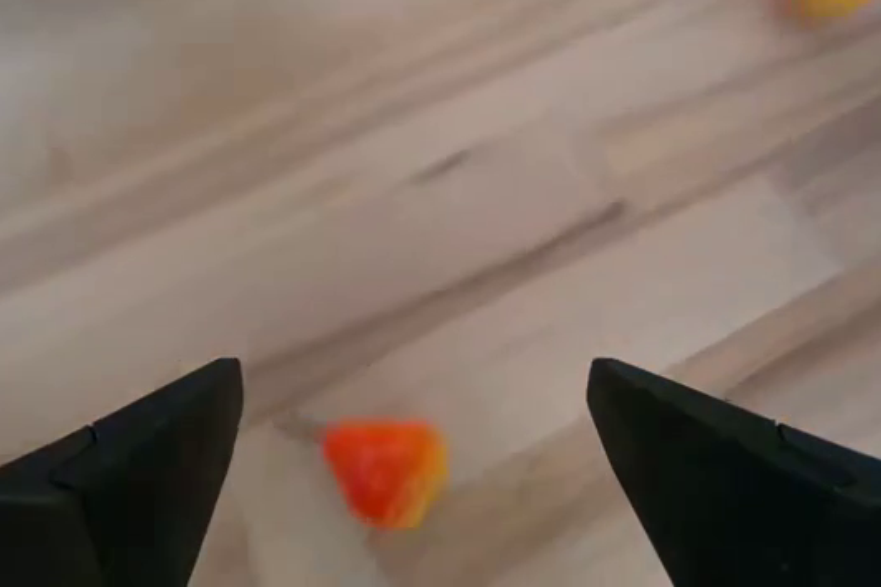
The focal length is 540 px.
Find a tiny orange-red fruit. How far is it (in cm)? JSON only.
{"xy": [387, 471], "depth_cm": 13.7}
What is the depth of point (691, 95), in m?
0.182
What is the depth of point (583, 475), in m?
0.151
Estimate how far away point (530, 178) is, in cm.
17.1
